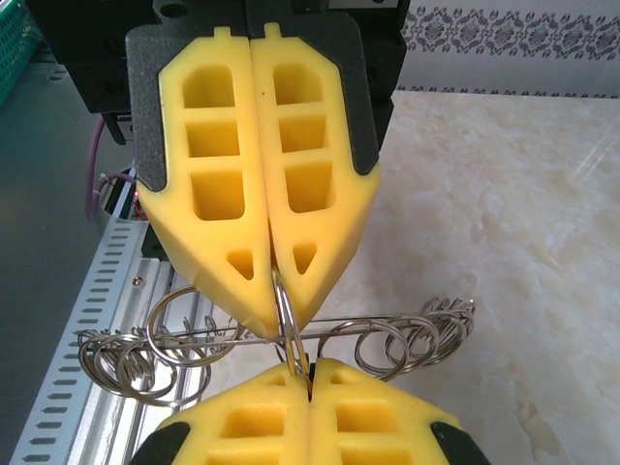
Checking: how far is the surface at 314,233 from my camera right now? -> 3.1 inches
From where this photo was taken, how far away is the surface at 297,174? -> 3.2 inches
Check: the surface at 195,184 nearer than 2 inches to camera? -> no
